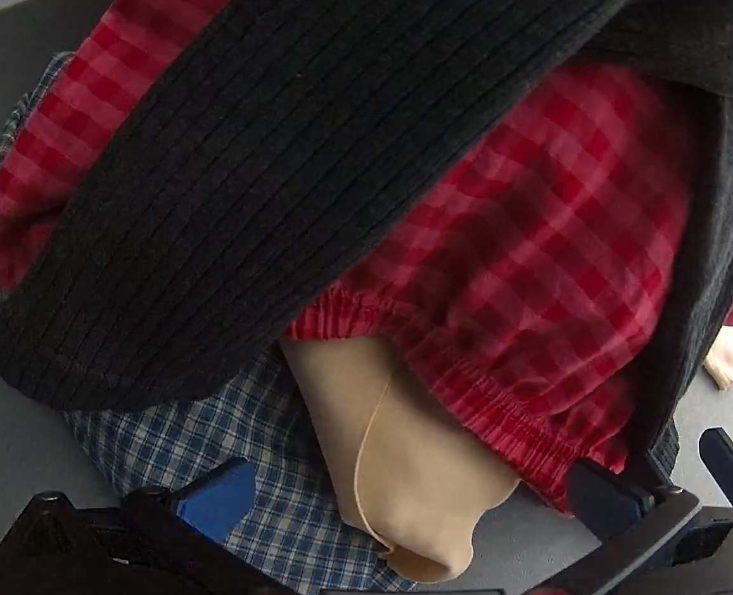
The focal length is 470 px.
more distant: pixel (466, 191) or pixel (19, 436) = pixel (19, 436)
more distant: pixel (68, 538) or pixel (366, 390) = pixel (366, 390)
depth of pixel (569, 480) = 12.1 centimeters
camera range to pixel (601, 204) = 11.8 centimeters
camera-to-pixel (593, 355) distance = 13.2 centimeters
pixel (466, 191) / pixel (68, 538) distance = 12.2 centimeters
